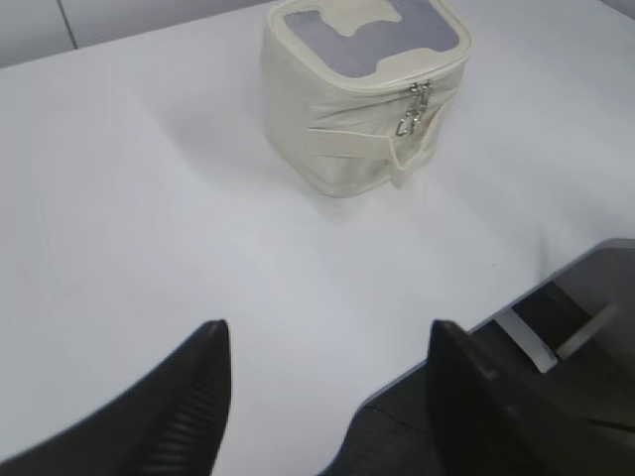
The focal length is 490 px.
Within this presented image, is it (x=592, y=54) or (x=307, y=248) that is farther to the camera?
(x=592, y=54)

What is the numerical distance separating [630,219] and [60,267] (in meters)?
0.545

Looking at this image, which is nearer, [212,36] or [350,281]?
[350,281]

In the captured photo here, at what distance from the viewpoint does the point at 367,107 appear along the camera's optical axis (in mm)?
404

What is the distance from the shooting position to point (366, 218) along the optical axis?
1.565 ft

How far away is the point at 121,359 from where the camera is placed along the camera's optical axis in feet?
1.219

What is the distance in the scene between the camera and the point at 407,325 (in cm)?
40.6

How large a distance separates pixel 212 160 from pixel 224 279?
15.0 centimetres

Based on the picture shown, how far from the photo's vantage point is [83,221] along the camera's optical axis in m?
0.451

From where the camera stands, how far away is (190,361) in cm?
9.4

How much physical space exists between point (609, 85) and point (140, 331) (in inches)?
25.58

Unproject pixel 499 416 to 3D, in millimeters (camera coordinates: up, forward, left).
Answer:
(-31, 77, -29)

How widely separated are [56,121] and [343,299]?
1.215 ft

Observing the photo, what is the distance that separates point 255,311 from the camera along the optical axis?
404 millimetres

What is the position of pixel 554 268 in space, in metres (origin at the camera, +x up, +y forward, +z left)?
(-0.043, 0.455, -0.219)

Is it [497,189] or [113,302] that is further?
[497,189]

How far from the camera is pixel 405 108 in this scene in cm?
43.0

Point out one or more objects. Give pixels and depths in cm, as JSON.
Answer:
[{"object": "pulls", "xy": [412, 110], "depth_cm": 43.2}]
